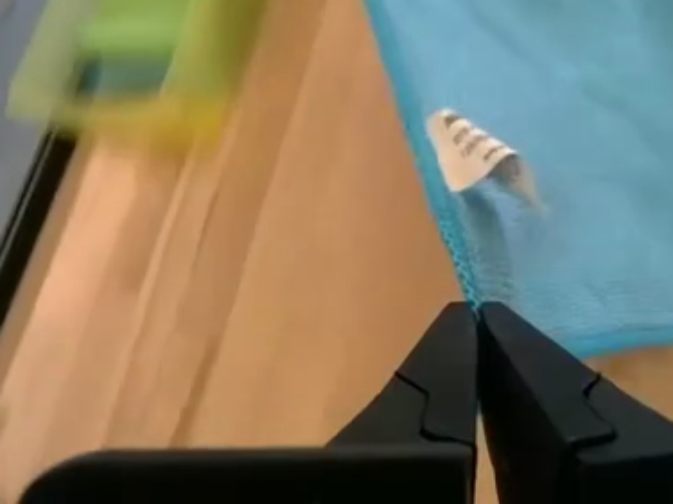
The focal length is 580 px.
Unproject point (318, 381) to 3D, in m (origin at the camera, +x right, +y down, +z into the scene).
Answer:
(-0.010, 0.081, 0.373)

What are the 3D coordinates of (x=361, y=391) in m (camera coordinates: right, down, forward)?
(0.017, 0.085, 0.357)

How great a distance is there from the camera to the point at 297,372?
0.384 m

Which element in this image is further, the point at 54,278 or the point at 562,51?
the point at 54,278

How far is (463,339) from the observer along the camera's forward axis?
3.31 inches

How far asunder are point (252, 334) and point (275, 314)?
21mm

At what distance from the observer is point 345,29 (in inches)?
18.11

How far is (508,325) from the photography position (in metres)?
0.089

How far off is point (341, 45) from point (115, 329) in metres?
0.283

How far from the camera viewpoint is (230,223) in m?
0.454

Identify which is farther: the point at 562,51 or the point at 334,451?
the point at 562,51

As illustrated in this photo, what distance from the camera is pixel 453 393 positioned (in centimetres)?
6.8

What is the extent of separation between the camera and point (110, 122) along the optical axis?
0.499m

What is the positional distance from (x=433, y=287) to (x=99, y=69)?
38.1 cm

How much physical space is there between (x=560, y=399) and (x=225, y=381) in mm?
366

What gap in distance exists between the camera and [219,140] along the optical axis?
48.9 centimetres

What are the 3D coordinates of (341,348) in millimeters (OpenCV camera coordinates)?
(5, 61, 373)

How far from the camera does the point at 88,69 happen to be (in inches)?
21.87

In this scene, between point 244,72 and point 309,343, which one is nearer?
point 309,343

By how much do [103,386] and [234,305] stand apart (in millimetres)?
125

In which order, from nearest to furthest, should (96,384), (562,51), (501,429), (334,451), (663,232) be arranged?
(334,451) < (501,429) < (663,232) < (562,51) < (96,384)

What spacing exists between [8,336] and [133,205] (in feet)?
0.518

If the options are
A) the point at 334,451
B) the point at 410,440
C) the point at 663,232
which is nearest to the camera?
the point at 334,451
